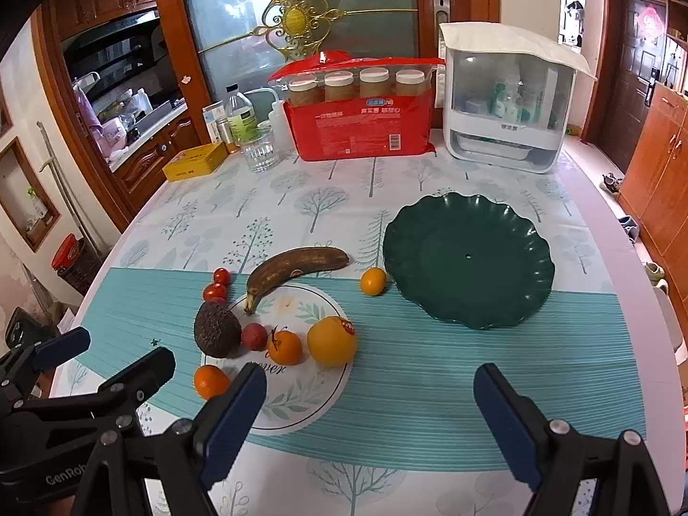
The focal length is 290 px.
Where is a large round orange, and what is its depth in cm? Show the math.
Position in the image: (332, 342)
Edge pixels: (325, 316), (338, 367)
Span in the image = sqrt((338 - 325)^2 + (367 - 316)^2) = 53 px
Physical span ≈ 5.4 cm
Distance = focal length * physical span / span in the image = 290 * 5.4 / 53 = 29.5 cm
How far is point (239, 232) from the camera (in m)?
0.467
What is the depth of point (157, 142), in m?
1.209
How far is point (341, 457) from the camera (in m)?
0.253
